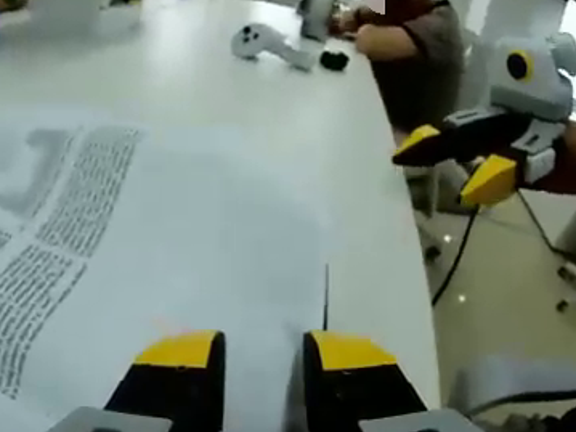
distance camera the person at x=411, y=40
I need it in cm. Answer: approximately 71.7 centimetres
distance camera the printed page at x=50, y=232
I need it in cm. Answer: approximately 13.9 centimetres
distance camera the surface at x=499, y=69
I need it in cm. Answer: approximately 23.2 centimetres
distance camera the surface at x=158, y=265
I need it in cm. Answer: approximately 14.5 centimetres
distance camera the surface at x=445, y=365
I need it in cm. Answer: approximately 105.0 centimetres
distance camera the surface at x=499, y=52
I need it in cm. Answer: approximately 22.5 centimetres
